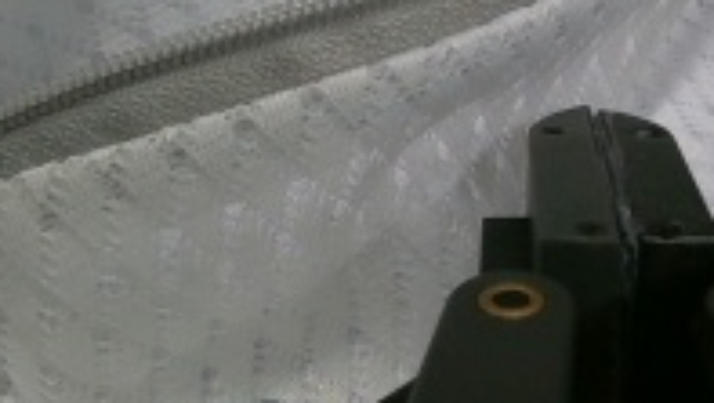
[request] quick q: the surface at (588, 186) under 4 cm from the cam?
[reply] nope
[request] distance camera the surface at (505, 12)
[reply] About 11.7 cm.
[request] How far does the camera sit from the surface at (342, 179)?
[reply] Estimated at 11.0 cm.
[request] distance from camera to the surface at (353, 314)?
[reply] That's 10.8 cm.
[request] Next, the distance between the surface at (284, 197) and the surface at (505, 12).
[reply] That's roughly 4.4 cm.
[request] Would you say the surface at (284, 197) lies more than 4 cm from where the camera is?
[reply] yep
